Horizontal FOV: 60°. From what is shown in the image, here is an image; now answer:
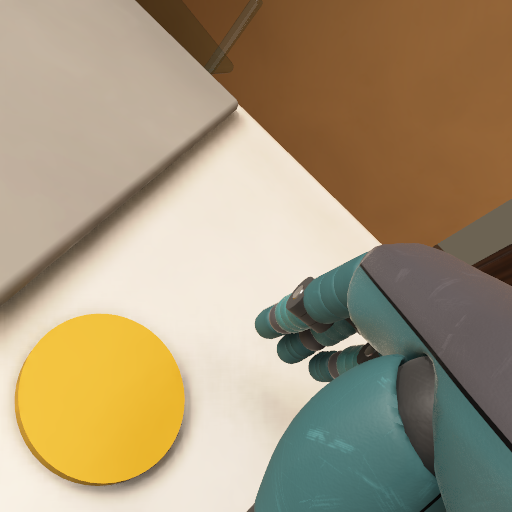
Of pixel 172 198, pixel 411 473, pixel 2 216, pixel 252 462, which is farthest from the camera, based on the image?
pixel 172 198

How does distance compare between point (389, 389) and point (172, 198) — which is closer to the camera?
point (389, 389)

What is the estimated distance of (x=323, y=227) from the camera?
0.361m

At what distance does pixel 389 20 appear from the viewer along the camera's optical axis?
4.007 feet

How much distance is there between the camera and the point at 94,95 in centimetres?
25.7

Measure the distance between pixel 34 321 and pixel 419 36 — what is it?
1327 mm

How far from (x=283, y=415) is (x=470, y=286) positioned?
0.169 metres

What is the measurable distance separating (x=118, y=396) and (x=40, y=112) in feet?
0.482

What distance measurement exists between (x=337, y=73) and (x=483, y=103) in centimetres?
42.3

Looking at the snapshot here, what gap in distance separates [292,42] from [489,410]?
1438mm

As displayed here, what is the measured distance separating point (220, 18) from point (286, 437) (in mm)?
1492

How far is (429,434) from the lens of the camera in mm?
73

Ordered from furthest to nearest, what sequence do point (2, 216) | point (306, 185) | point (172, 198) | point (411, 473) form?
point (306, 185) > point (172, 198) > point (2, 216) > point (411, 473)

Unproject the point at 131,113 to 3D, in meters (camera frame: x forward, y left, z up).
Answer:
(0.269, 0.075, 0.086)

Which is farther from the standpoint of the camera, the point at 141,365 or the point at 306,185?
the point at 306,185

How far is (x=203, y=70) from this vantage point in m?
0.350

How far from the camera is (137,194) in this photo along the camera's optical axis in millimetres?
252

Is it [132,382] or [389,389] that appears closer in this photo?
[389,389]

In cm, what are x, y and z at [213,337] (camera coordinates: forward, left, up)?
(23.3, 2.2, -4.3)

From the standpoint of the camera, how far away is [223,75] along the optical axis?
146.3 cm

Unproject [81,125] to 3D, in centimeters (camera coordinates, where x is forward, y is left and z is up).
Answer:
(23.8, 9.3, 7.0)

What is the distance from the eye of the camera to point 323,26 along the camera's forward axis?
1284 millimetres

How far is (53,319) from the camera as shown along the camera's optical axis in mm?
186
